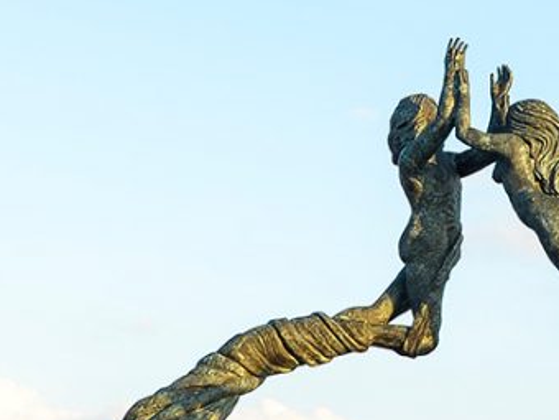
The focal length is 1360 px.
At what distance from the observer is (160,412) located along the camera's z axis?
17.1m

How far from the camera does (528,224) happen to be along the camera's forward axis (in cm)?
1664

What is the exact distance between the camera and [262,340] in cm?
1763

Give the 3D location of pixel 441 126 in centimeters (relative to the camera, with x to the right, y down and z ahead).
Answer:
(204, -107, 1730)

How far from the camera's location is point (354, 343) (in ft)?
57.5

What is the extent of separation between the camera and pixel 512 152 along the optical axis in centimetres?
1677

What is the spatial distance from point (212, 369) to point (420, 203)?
3364mm

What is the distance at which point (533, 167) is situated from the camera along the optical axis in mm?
16693

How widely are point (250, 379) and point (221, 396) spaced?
45 cm

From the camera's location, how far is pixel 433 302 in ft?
57.5

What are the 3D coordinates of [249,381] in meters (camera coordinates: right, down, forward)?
(-0.37, 2.16, 17.50)

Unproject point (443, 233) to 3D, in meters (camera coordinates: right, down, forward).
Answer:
(2.10, 0.29, 17.61)

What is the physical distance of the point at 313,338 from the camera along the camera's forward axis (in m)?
17.6

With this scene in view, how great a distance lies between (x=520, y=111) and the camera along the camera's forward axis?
17048mm
